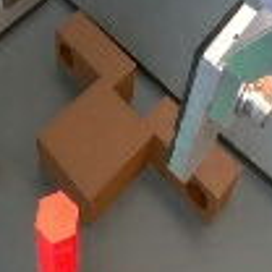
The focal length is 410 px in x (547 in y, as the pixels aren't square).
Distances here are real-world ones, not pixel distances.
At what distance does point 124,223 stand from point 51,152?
7.0cm

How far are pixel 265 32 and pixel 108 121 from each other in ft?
0.732

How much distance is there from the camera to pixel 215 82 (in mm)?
117

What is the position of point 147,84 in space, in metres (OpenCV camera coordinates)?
(0.010, -0.036, 0.391)

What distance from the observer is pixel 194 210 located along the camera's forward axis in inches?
13.00

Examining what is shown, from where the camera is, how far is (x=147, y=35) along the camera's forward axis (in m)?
0.392

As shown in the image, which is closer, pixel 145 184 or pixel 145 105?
pixel 145 184

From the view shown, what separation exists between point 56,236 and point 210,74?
4.33 inches

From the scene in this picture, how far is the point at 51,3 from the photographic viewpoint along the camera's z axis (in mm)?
422

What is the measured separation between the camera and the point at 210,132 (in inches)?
5.32

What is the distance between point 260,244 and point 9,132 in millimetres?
211

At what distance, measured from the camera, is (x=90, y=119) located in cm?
32.1

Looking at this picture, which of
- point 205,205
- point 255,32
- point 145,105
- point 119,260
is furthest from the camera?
point 145,105

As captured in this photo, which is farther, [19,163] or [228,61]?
[19,163]

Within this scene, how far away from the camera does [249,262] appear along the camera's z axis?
31.8 cm

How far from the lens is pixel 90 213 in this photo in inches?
11.75

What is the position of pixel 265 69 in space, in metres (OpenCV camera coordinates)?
(0.032, -0.013, 0.110)
